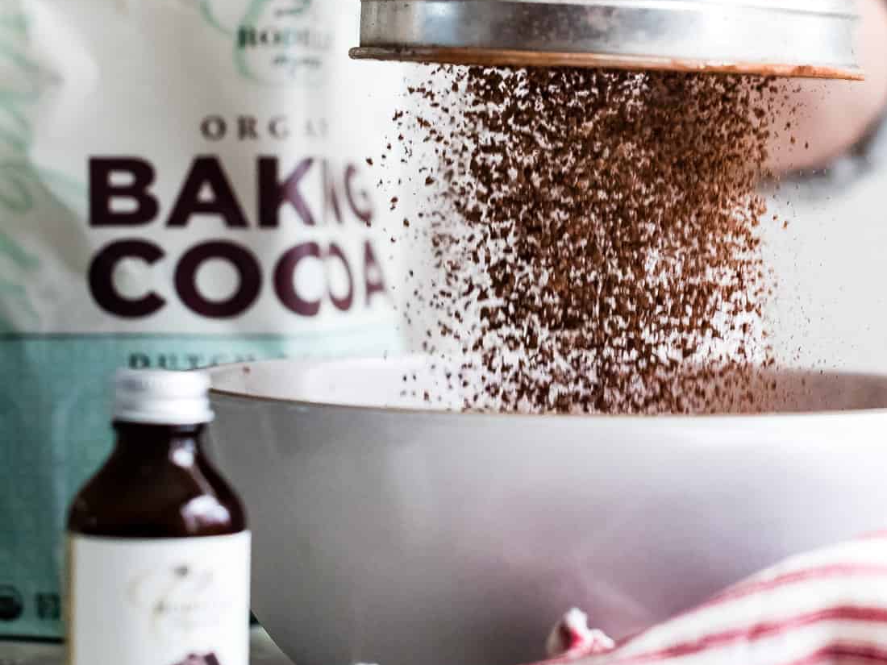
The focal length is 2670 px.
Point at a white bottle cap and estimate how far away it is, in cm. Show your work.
Pixel: (161, 397)
Opposite edges: (114, 394), (209, 402)
Size in the image = √((209 − 114)² + (402 − 394)²) = 95 px
Physical size ≈ 2.3 cm
Distance from the camera = focal length × physical size / size in the image = 2670 × 2.3 / 95 = 64.6 cm
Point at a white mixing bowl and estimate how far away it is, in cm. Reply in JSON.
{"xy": [555, 502], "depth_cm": 71.2}
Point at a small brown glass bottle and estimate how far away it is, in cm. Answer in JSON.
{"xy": [158, 619], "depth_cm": 64.5}
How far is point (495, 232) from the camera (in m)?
0.835
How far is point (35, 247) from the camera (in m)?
0.950
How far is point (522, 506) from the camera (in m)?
0.714
